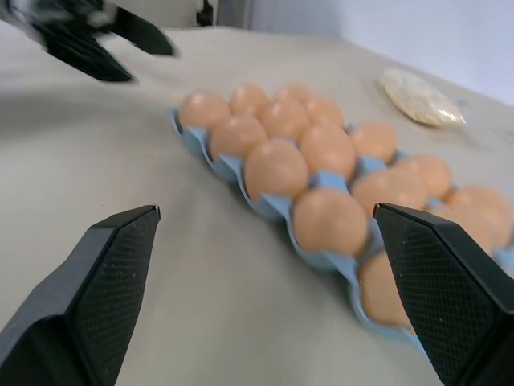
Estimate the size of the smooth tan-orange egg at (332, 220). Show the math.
Actual size ≈ 4.2 cm
Edges: (293, 216), (366, 225)
Apparent size = √((366 − 293)² + (225 − 216)²) = 74 px
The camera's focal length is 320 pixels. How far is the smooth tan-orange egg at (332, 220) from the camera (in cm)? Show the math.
Distance = focal length × actual size ÷ apparent size = 320 × 4.2 ÷ 74 = 18.2 cm
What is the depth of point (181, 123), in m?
0.250
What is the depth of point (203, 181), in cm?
25.0
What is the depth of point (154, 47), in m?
0.310
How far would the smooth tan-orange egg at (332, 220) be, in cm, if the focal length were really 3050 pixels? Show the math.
Distance = focal length × actual size ÷ apparent size = 3050 × 4.2 ÷ 74 = 173.1 cm
